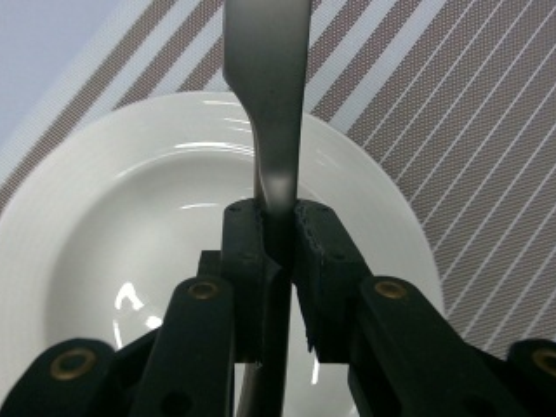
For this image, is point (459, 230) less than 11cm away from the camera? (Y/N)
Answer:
N
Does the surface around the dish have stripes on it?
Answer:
Yes, it has brown or grey and white stripes.
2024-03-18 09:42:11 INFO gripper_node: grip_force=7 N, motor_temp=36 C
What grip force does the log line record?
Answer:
The log line records a grip force of 7 N.
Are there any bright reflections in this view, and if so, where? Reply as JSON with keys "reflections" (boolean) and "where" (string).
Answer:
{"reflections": true, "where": "on the glossy white plate"}
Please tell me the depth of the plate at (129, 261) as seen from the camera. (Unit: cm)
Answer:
19.0cm
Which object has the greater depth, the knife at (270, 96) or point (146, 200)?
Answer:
point (146, 200)
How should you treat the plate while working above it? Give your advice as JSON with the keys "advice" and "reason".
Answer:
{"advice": "Move slowly and avoid knocking it with the gripper or anything held in it", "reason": "It looks like glazed ceramic, which could chip or crack"}
